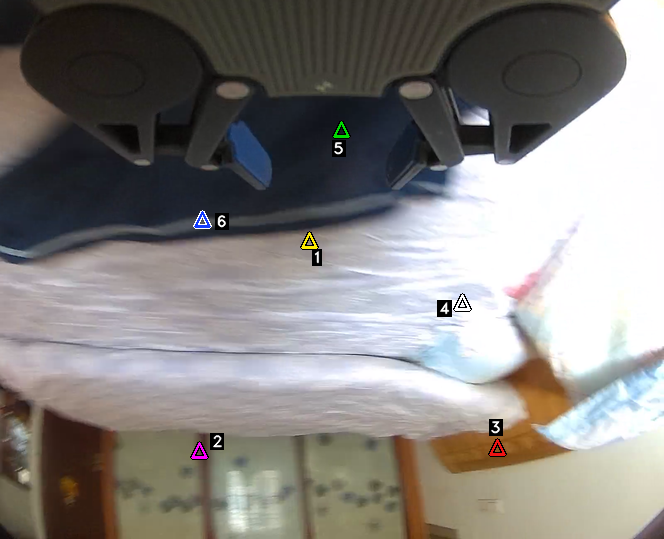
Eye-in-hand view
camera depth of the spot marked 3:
94.5 cm
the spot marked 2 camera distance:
155.2 cm
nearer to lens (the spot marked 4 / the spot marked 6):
the spot marked 6
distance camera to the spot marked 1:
41.2 cm
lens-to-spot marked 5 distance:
28.6 cm
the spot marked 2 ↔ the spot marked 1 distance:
187.0 cm
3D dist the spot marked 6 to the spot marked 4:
53.3 cm
